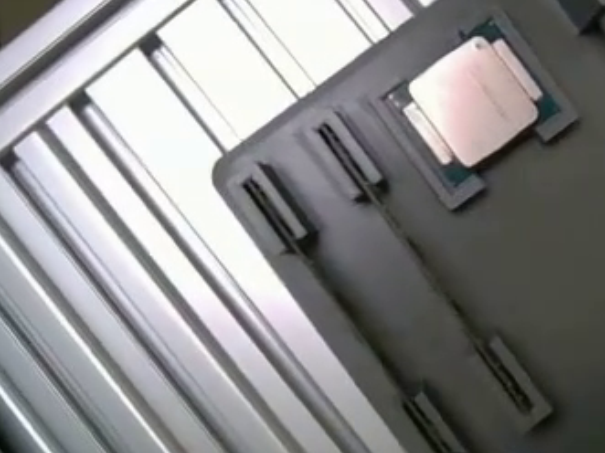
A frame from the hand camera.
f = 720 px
Work out which of the point at 44,335 and the point at 461,163 is closer to the camera. Reply in plain English.
Closer: the point at 461,163
I'd like the distance from the camera to the point at 320,108. (in mm) Reply in plain English.
The camera is 300 millimeters from the point at 320,108.
Work out how far the point at 593,274 is from the camera's viewpoint. (in mm) Reply in plain English.
Roughly 282 millimeters.
